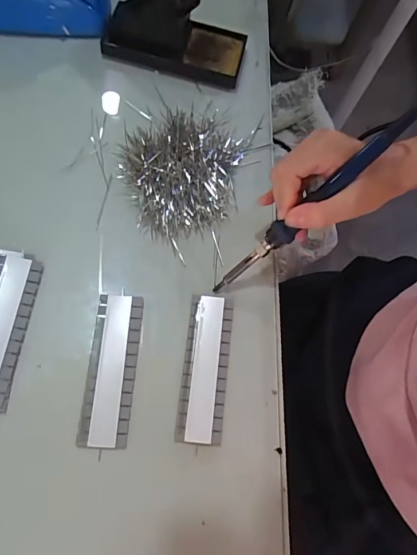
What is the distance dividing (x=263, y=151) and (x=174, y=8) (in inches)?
7.13

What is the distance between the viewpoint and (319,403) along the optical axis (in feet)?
1.53

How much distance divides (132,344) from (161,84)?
12.03 inches

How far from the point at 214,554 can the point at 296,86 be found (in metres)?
0.98

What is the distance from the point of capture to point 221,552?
1.037 feet

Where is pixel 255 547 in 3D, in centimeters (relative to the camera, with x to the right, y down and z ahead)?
(3.5, 20.5, 32.0)

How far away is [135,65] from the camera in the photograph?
479mm

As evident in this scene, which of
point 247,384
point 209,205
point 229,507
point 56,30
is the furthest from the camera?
point 56,30

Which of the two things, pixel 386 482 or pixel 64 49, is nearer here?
pixel 386 482

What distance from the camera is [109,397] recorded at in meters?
0.35

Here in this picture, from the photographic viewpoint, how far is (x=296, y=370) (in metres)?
0.49

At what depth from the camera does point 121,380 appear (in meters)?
0.35

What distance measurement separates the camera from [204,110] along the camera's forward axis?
0.47 meters

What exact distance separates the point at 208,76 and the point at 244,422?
1.260 feet

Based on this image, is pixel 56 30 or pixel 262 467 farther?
pixel 56 30

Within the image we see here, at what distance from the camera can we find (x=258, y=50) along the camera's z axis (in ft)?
1.75

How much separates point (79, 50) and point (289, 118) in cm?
62.7

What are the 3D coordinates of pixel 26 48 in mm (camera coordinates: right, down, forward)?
(-207, -261, 470)

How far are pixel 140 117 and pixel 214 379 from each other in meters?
0.29

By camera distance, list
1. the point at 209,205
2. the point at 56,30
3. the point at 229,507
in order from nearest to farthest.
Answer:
the point at 229,507
the point at 209,205
the point at 56,30

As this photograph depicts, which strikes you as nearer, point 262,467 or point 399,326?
point 262,467

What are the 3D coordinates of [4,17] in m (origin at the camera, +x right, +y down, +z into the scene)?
(-0.222, -0.284, 0.450)

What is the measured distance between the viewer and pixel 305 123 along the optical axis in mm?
996
